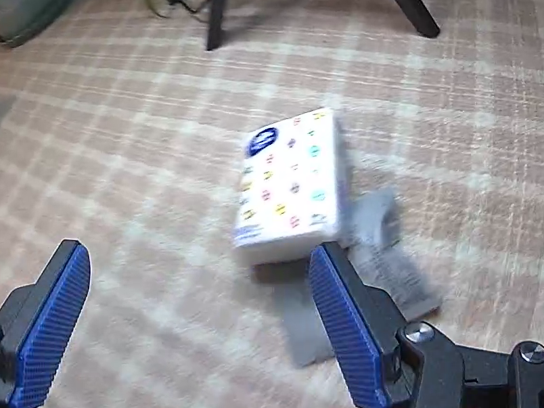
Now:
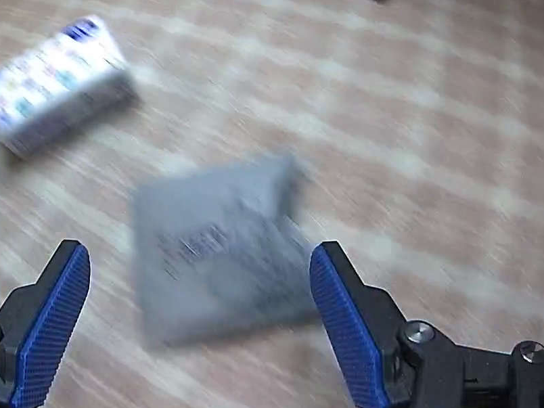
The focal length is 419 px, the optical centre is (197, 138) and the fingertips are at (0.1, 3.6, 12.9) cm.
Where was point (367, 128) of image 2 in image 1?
[441, 157]
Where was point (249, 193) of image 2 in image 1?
[363, 230]
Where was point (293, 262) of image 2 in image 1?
[403, 278]
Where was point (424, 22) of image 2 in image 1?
[472, 49]
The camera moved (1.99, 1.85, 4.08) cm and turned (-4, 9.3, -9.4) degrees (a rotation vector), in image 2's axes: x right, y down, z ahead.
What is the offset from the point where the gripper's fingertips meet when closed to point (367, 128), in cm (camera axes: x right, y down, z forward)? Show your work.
Match in image 1: (441, 157)
Lens distortion: too large to triangulate
Depth by eye ≈ 17.6 cm
Right of the camera ≈ 7.6 cm
Down from the camera ≈ -0.5 cm
From the fingertips = (right, down, depth) - fingertips = (7.6, -0.5, 17.6) - (0.1, 3.6, 12.9) = (7.5, -4.1, 4.7) cm
Would the fingertips close on that exact spot? no
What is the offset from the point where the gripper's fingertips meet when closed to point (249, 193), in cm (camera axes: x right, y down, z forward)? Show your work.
Match in image 1: (363, 230)
Lens distortion: too large to triangulate
Depth by eye ≈ 15.7 cm
Right of the camera = (x - centre x) × depth / focal length = (249 - 197) × 15.7 / 419 = 1.9 cm
Down from the camera = (y - centre y) × depth / focal length = (193 - 138) × 15.7 / 419 = 2.1 cm
From the fingertips = (right, down, depth) - fingertips = (1.9, 2.1, 15.7) - (0.1, 3.6, 12.9) = (1.8, -1.5, 2.8) cm
Would the fingertips close on that exact spot? no
